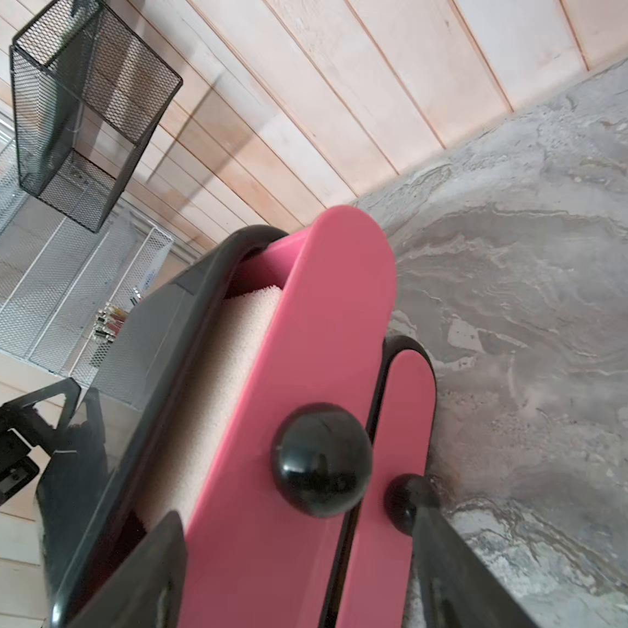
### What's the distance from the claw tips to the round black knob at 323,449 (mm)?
Around 20 millimeters to the round black knob at 323,449.

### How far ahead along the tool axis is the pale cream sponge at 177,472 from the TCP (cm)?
3.9 centimeters ahead.

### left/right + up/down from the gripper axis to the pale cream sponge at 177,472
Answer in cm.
The in-plane displacement from the gripper axis to the pale cream sponge at 177,472 amounts to 5.0 centimeters to the left and 2.3 centimeters down.

